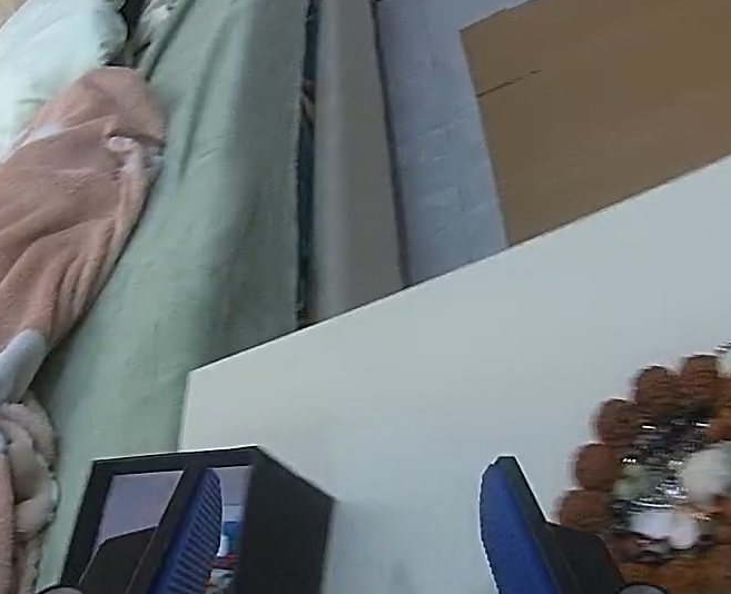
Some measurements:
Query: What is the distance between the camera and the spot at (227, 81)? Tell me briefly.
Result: Somewhere near 67.8 cm.
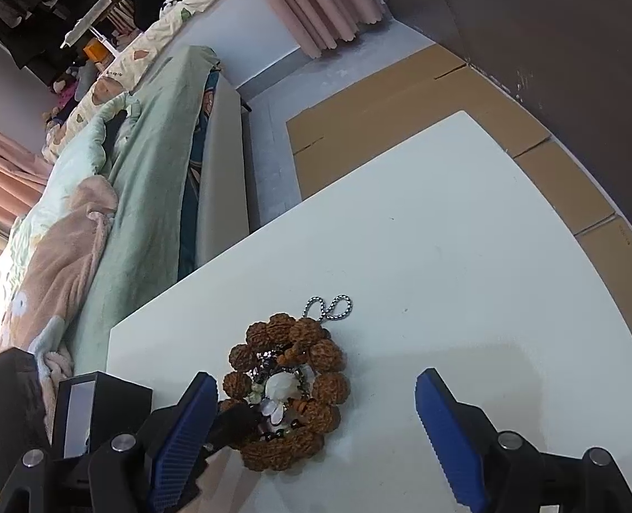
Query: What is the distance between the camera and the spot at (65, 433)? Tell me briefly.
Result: Somewhere near 24.9 cm.
